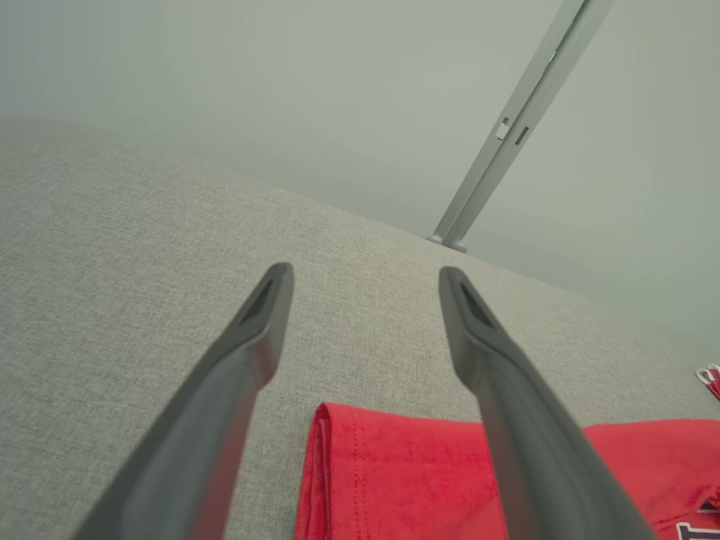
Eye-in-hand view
Seen from the camera, the spot at (x=474, y=209) lies at a depth of 702 millimeters.
The spot at (x=141, y=385) has a depth from the camera of 172 millimeters.
In the depth comparison of the spot at (x=427, y=321) and the spot at (x=53, y=235), the closer one is the spot at (x=53, y=235).
